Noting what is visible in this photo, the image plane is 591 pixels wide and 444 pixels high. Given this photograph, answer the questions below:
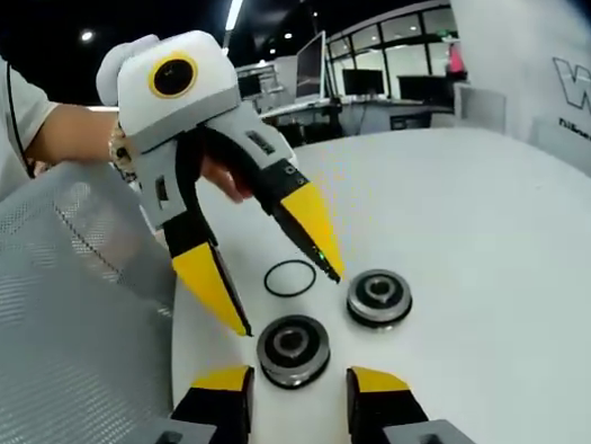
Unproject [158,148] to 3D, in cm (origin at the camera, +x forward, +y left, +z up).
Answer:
(12.7, 8.5, 4.9)

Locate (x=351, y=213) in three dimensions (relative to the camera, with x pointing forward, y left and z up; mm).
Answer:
(267, -64, 10)

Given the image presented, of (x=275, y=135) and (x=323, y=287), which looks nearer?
(x=275, y=135)

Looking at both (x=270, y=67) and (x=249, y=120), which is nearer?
(x=249, y=120)

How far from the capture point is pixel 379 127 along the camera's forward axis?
203.1 cm

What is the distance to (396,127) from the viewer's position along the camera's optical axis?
193.0cm

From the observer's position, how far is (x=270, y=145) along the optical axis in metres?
0.13

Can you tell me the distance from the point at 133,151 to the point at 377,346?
19.6cm

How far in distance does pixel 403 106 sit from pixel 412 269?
2163 millimetres

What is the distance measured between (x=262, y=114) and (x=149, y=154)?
0.60 metres

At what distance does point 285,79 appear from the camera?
459.2 cm

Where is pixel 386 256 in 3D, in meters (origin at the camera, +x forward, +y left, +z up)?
(0.194, -0.079, -0.029)

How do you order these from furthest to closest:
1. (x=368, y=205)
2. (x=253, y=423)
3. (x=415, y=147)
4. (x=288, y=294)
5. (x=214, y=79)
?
(x=415, y=147)
(x=368, y=205)
(x=288, y=294)
(x=214, y=79)
(x=253, y=423)

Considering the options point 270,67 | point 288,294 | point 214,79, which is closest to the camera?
point 214,79

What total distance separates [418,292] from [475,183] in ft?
0.89

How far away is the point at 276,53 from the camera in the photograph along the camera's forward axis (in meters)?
4.30

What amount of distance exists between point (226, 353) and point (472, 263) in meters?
0.21

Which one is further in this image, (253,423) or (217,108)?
(217,108)

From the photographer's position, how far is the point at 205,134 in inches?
5.52

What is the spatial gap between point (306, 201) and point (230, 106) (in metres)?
0.08

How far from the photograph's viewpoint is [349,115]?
2.33 meters

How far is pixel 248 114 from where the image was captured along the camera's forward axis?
140 mm

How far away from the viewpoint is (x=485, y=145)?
0.51 meters
